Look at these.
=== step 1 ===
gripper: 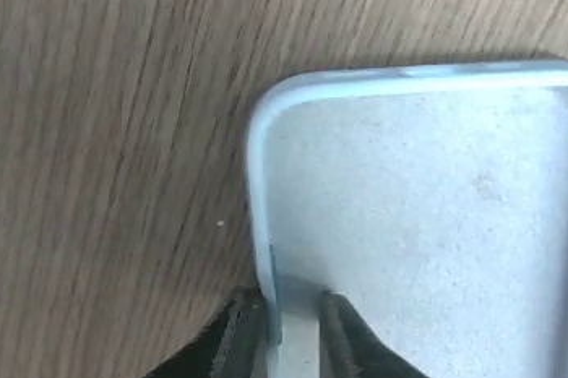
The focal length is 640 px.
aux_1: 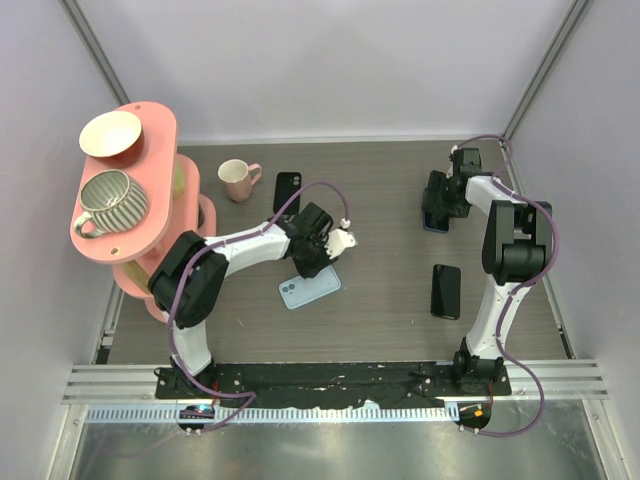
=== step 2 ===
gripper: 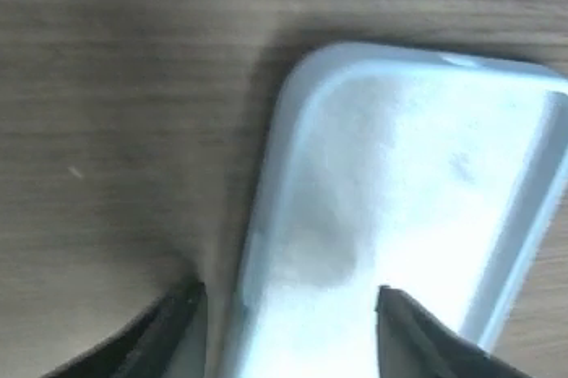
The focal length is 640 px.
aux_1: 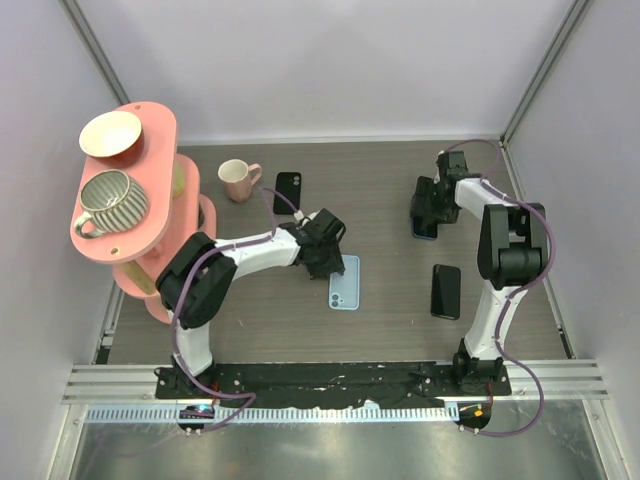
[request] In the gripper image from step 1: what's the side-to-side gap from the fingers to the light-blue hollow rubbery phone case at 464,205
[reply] Looks like 3.9 cm to the right.
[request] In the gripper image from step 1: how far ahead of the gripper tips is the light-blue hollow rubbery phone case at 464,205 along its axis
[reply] Something like 1.2 cm.
